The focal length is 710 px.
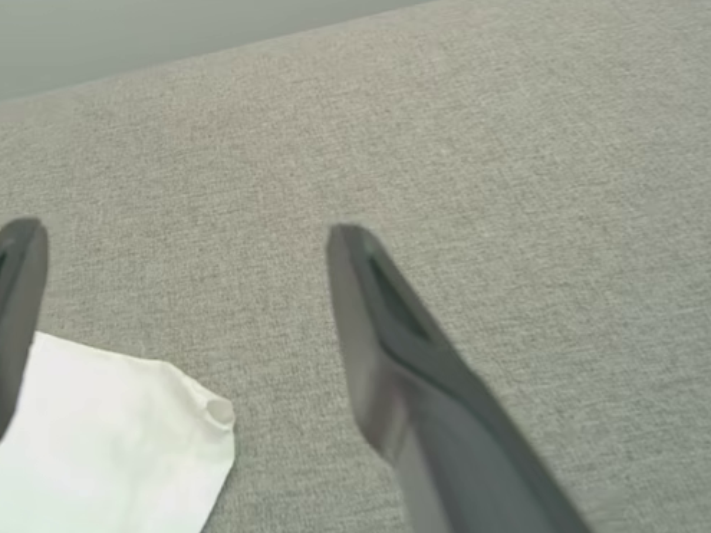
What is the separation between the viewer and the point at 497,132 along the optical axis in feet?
1.052

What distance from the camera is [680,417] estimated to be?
22.7cm

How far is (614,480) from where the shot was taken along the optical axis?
0.702 feet

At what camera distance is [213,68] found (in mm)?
397

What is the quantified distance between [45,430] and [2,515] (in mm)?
27

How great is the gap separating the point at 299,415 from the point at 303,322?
0.035 metres

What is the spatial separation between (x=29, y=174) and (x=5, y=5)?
1.048ft

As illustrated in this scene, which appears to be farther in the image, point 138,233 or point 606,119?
point 606,119

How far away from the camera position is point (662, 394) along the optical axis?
0.760ft

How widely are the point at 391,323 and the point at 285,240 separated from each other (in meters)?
0.188

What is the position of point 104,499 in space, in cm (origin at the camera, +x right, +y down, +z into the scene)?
(-7.2, 6.8, 20.2)

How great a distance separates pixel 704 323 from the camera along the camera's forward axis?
9.79 inches

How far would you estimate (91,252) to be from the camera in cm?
27.6

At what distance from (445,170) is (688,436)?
0.413ft

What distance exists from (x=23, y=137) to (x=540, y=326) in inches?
10.51

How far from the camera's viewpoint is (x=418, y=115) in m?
0.334

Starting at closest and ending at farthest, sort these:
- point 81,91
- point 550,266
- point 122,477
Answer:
point 122,477 → point 550,266 → point 81,91

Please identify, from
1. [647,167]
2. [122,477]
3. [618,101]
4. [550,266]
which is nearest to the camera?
[122,477]

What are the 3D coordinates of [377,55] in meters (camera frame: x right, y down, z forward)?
(0.012, -0.114, 0.386)

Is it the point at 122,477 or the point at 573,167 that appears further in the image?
the point at 573,167

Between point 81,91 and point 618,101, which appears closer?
point 618,101

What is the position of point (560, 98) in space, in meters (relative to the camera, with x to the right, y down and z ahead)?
(0.089, -0.075, 0.338)

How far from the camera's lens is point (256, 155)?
1.041 feet
